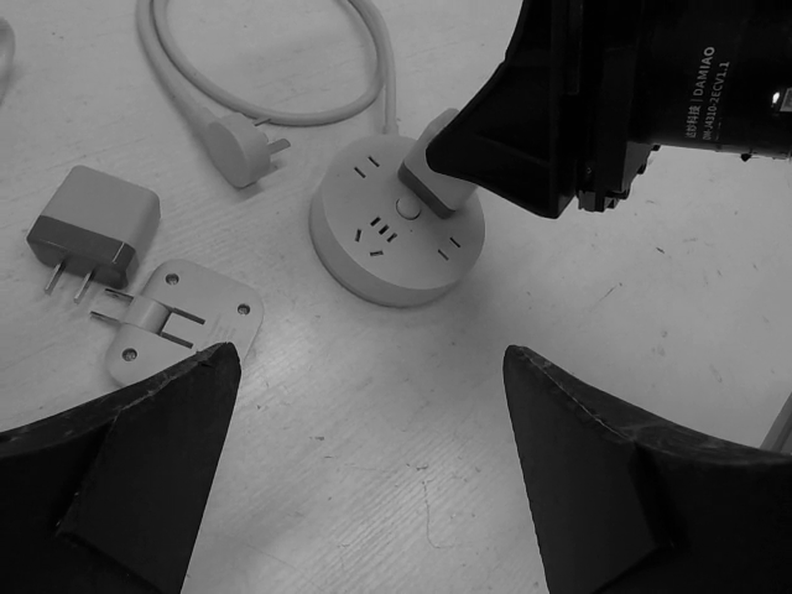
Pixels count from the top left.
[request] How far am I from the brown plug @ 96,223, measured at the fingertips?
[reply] around 150 mm
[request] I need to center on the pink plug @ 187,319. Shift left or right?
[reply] left
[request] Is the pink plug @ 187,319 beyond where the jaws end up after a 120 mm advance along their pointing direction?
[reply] no
